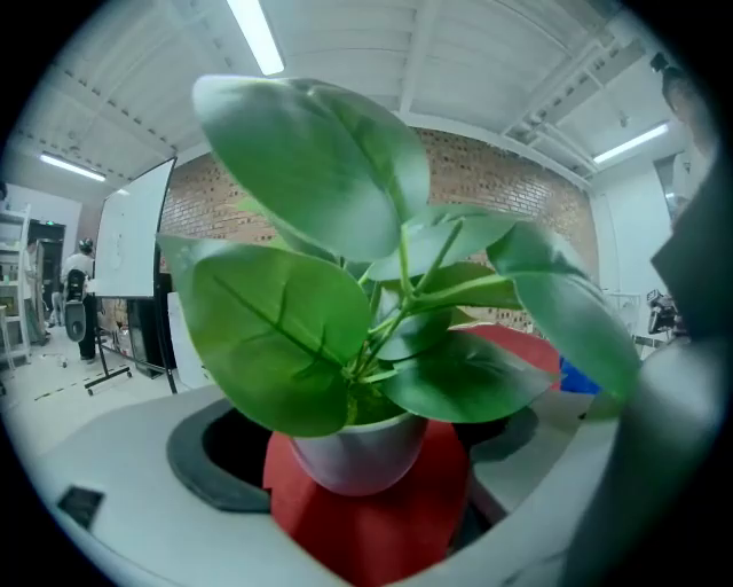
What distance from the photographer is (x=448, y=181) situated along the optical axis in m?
1.535

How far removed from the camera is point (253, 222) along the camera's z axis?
1469 mm

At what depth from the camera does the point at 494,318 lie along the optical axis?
1.606 m

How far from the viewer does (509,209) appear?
62.47 inches

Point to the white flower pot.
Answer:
[356, 453]

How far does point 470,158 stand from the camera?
1544 millimetres

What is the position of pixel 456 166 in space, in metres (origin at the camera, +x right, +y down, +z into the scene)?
(0.970, -1.401, 1.537)

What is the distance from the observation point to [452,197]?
1.542 m

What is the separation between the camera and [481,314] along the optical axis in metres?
1.592

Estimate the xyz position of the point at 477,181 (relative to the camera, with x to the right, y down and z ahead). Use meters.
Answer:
(1.215, -1.257, 1.554)

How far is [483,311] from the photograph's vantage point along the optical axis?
1.591 meters
